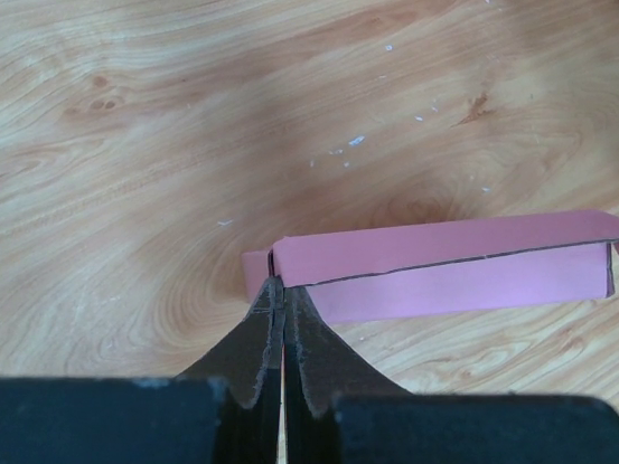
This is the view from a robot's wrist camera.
- front-most of the spot at pixel <543, 351>, the spot at pixel <202, 235>: spot at pixel <202, 235>
- lens-to-spot at pixel <47, 310> distance (cm): 20.5
- direct distance the spot at pixel <543, 351>–the spot at pixel <432, 251> (cm): 16.8
- the spot at pixel <447, 82> distance to camera (cm): 26.5
- the spot at pixel <465, 200> depth (from camera) (cm): 26.5
- the spot at pixel <569, 54> depth value (cm): 28.9
- the spot at pixel <432, 251> observed depth (cm): 14.9
